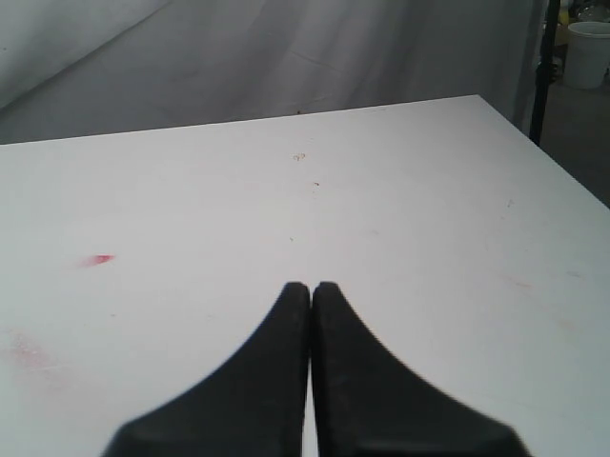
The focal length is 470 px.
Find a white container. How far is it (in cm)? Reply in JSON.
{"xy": [587, 62], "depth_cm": 243.0}
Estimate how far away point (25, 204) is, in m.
0.520
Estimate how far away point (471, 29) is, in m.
0.960
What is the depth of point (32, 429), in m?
0.293
